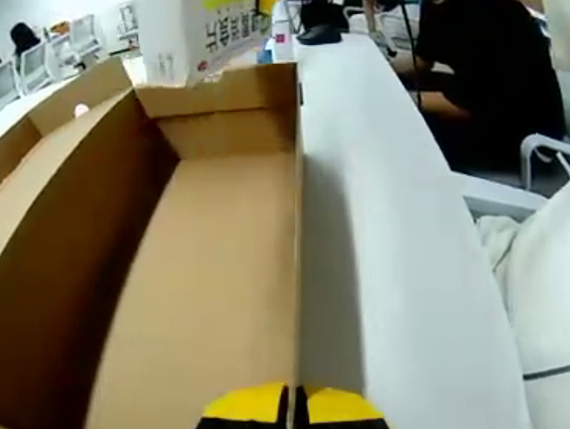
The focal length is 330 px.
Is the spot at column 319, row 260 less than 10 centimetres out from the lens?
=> no
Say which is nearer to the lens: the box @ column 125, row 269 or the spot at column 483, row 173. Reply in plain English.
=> Of the two, the box @ column 125, row 269 and the spot at column 483, row 173, the one nearest the camera is the box @ column 125, row 269.
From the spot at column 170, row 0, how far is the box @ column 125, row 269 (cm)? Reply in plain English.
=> Measured point to point, the spot at column 170, row 0 and the box @ column 125, row 269 are 19 centimetres apart.
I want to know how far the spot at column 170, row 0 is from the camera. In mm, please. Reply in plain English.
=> The range from the camera to the spot at column 170, row 0 is 108 millimetres.
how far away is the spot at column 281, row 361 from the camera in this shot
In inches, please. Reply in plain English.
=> The spot at column 281, row 361 has a depth from the camera of 7 inches.
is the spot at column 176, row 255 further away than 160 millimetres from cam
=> yes
